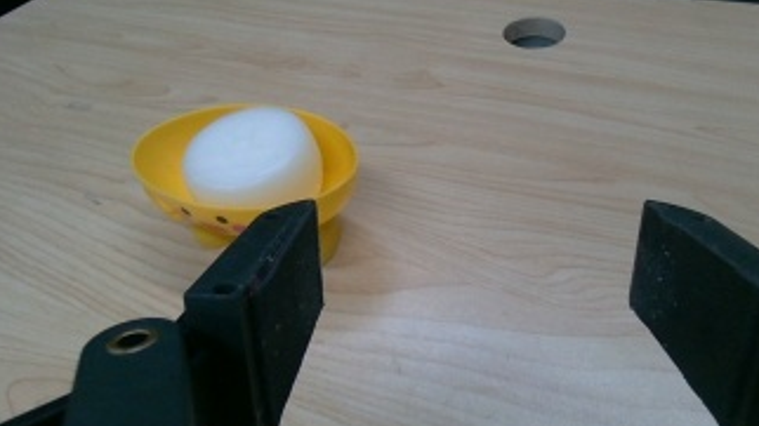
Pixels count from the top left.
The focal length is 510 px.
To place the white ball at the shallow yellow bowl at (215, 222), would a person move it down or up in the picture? down
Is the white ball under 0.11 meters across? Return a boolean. true
